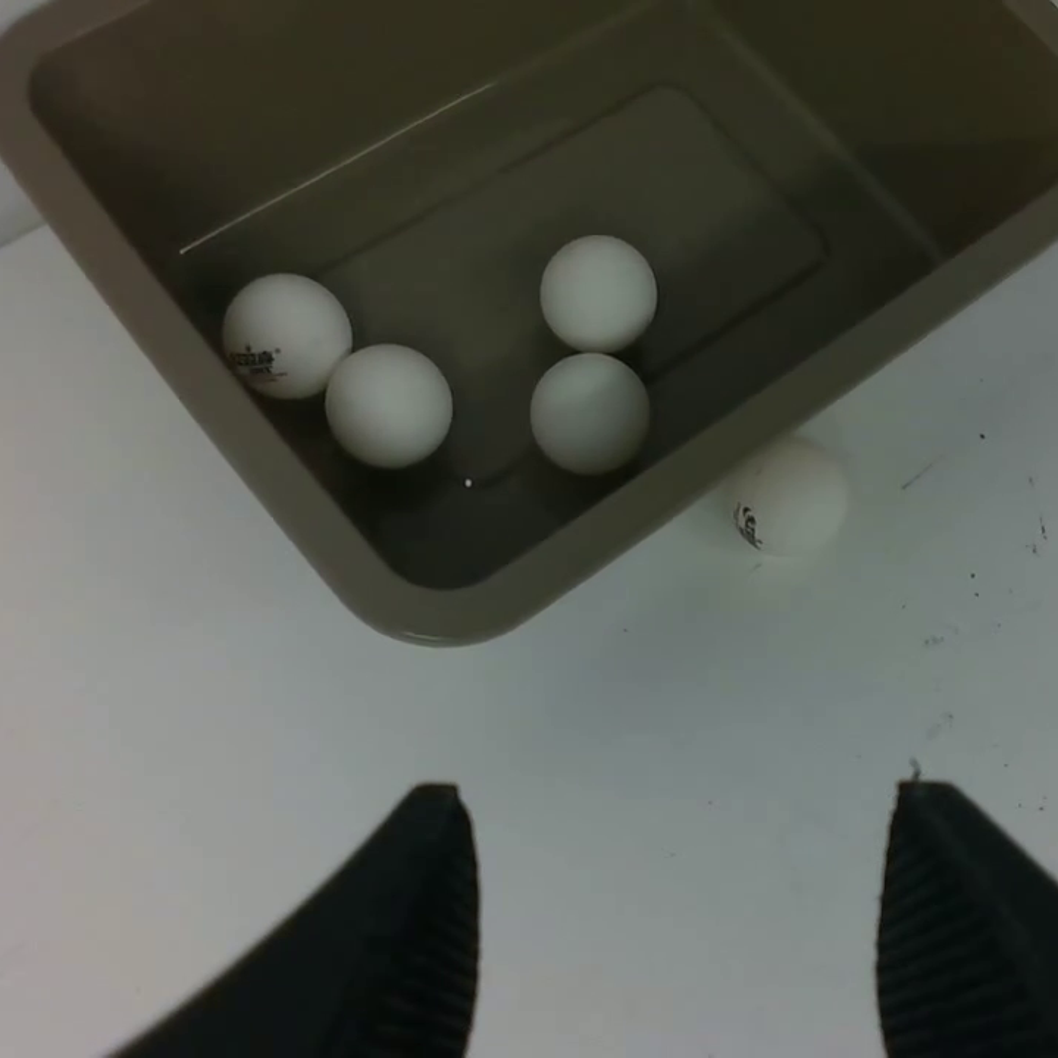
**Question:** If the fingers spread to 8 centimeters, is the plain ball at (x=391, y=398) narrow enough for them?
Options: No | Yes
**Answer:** Yes

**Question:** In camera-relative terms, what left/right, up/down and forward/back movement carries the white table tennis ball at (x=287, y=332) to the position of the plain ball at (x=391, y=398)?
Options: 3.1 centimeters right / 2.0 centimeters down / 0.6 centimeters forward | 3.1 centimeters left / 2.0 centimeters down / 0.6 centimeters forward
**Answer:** 3.1 centimeters right / 2.0 centimeters down / 0.6 centimeters forward

